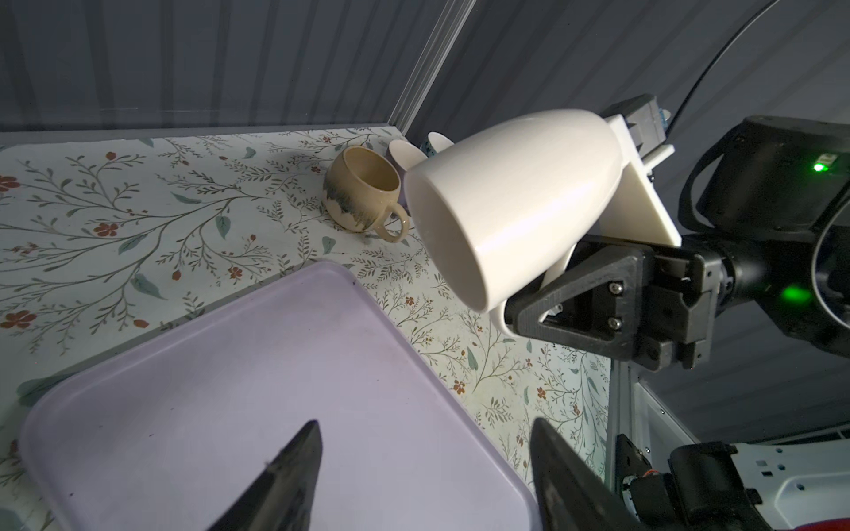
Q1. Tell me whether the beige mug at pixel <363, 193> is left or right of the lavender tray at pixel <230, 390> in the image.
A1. Right.

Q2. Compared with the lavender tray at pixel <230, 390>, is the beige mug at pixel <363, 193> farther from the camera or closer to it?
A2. Farther.

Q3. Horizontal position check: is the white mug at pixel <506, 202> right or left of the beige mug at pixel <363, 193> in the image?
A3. Right.

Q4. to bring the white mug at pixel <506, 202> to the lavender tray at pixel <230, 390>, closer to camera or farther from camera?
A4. Farther.

